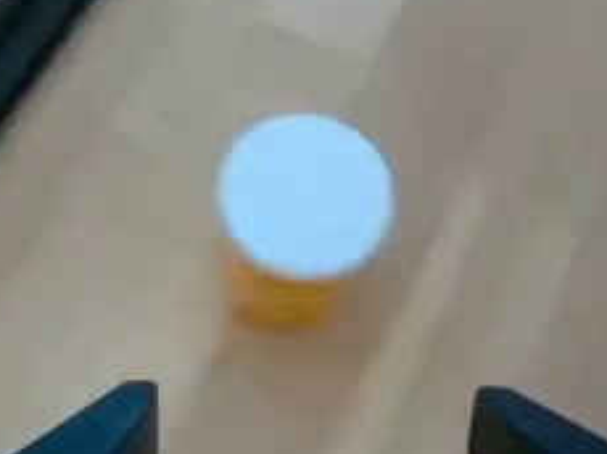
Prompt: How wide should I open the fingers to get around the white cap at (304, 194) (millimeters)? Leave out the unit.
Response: 45

